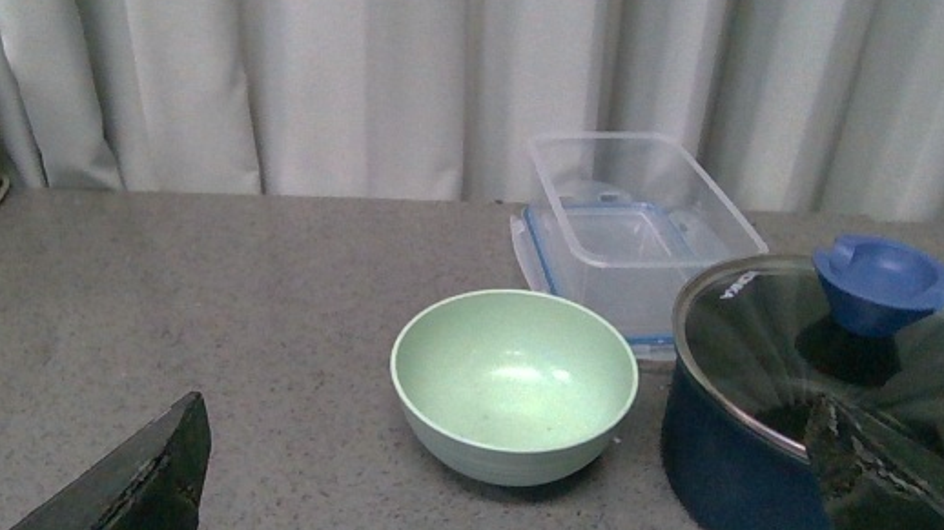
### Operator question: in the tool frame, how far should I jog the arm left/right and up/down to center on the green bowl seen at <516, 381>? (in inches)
Go 1.7 in right and 9.0 in down.

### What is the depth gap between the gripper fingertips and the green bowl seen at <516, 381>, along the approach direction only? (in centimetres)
27.4 cm ahead.

